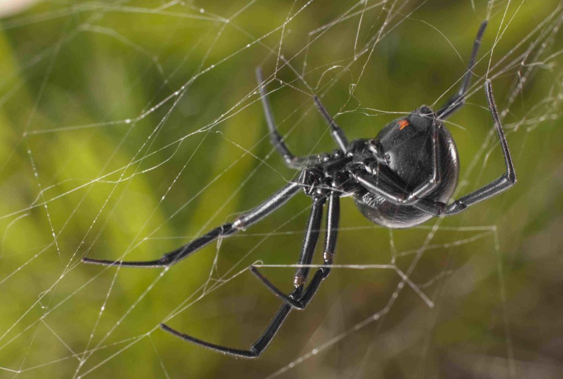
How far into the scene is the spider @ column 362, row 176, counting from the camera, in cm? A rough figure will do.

I'd say 5 cm.

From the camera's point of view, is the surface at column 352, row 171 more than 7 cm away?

No

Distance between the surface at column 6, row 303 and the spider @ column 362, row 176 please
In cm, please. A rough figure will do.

About 3 cm.

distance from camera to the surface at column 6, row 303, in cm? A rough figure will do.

The camera is 5 cm from the surface at column 6, row 303.

